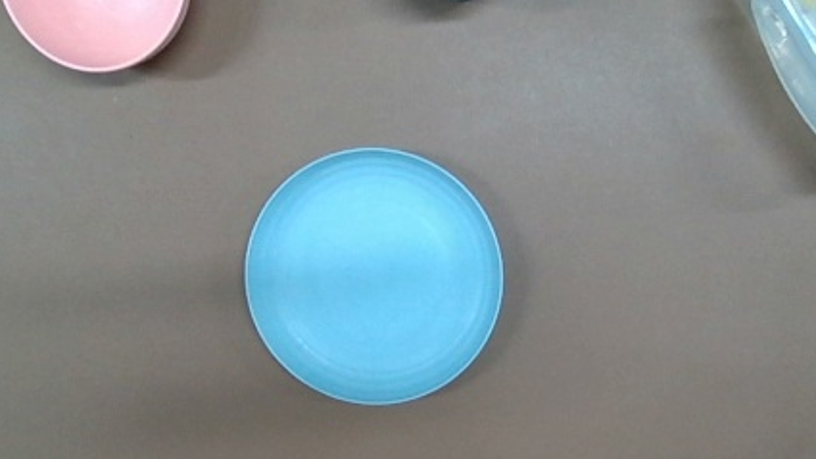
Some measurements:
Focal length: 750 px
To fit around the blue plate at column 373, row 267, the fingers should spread 0.20 metres.
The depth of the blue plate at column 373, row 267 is 0.59 metres.
